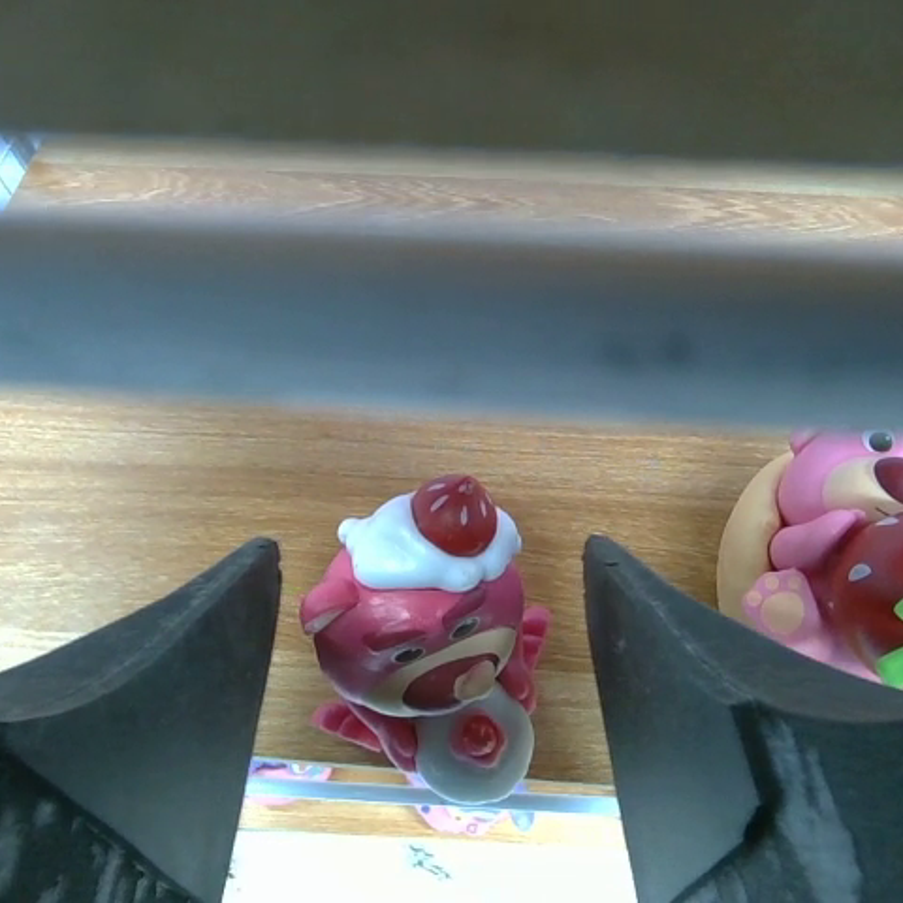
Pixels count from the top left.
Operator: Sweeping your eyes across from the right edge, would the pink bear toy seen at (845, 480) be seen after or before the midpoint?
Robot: Before.
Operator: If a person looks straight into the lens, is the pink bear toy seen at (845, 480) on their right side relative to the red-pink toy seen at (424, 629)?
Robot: No.
